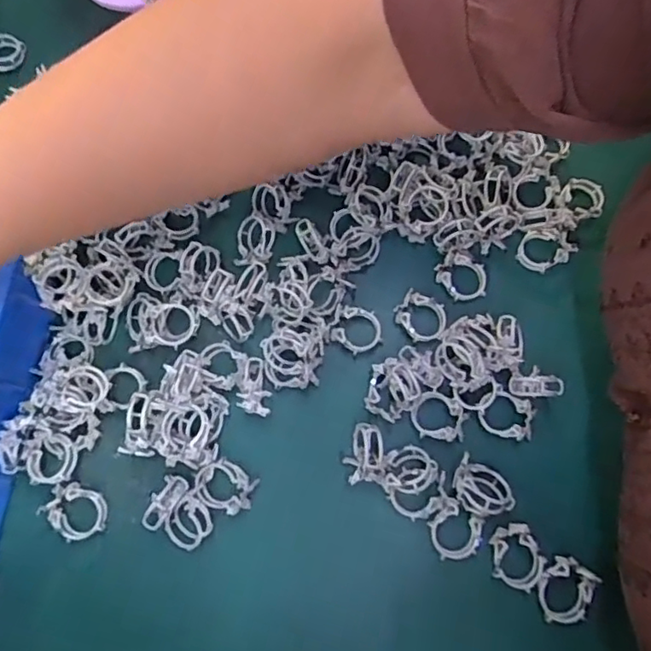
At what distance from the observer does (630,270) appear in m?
0.258

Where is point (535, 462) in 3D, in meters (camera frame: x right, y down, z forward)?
(0.120, 0.077, 0.332)

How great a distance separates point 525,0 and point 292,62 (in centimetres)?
8.6

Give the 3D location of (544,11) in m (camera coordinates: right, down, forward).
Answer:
(0.066, -0.094, 0.160)

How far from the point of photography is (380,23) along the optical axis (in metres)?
0.195

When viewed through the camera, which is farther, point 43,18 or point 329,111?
point 43,18

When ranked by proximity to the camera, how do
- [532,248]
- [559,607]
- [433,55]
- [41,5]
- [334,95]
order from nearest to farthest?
[433,55]
[334,95]
[559,607]
[532,248]
[41,5]

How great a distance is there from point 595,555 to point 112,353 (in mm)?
296

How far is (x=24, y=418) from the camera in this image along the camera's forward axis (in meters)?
0.317

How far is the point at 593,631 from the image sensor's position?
31.3 centimetres

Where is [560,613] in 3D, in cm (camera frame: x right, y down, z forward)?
(12.0, 14.5, 30.6)

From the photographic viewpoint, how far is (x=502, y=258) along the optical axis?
0.350m

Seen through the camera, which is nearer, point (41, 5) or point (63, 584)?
point (63, 584)

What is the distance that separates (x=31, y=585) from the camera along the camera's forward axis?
0.328 m

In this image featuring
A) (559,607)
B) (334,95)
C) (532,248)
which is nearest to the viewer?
(334,95)

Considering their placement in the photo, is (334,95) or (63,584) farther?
(63,584)

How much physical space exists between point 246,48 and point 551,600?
30.9cm

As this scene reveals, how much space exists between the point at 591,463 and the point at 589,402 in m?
0.034

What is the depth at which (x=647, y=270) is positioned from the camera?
248mm

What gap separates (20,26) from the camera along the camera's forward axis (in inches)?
16.57

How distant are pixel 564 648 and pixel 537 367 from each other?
0.473ft

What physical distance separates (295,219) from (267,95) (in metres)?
0.135

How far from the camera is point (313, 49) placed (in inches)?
7.92
